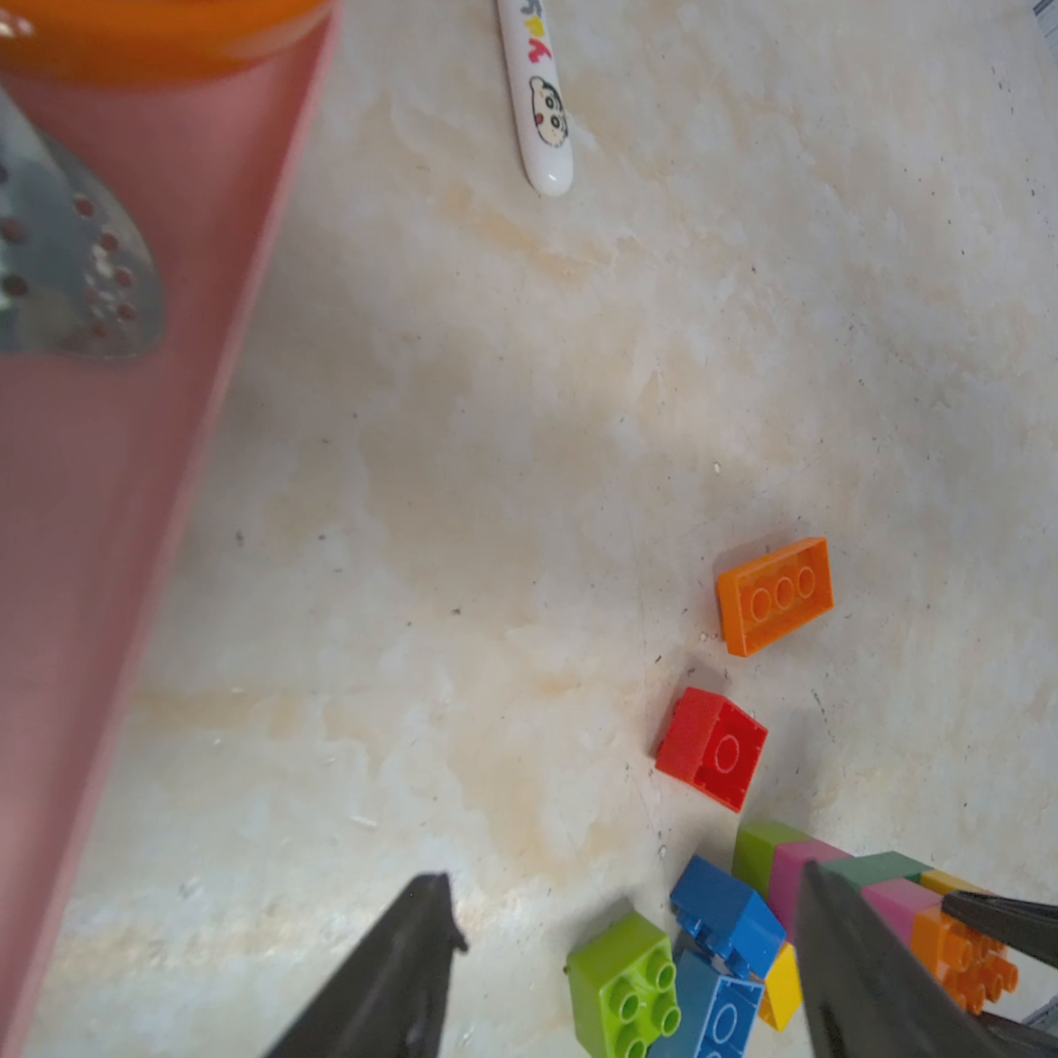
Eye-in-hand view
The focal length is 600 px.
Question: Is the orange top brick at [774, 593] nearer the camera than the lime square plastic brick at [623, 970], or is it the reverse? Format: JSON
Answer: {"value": "lime square plastic brick"}

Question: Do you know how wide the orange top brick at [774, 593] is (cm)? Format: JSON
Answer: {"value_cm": 3.4}

